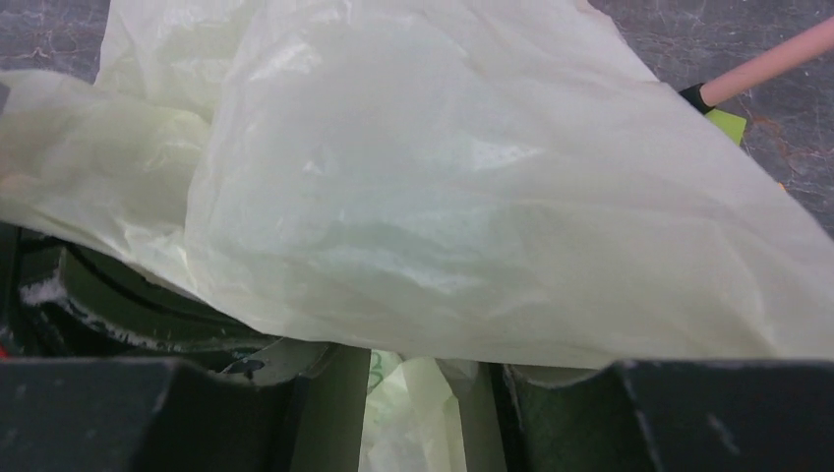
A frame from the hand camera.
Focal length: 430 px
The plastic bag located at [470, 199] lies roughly 69 millimeters from the fingertips.
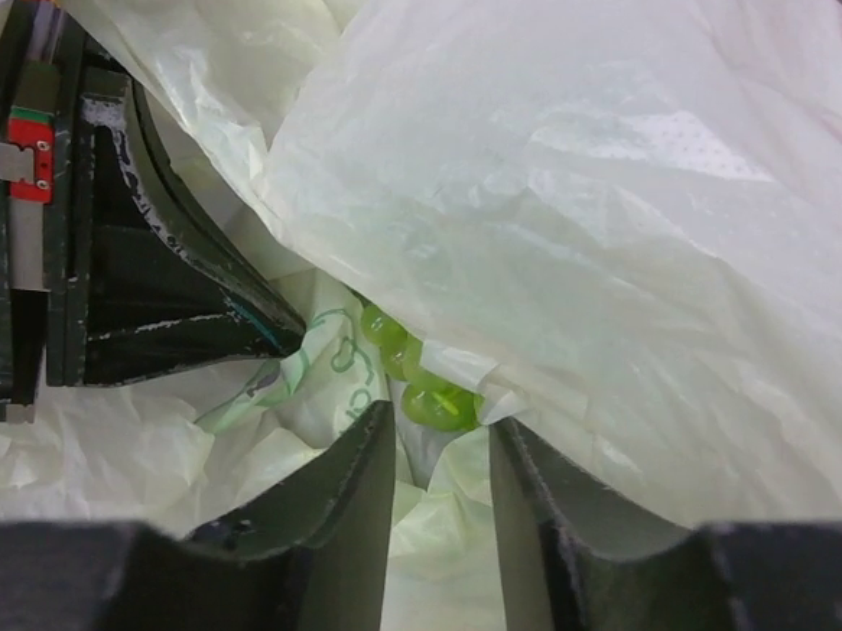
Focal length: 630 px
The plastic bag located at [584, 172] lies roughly 71 millimeters from the fingertips.
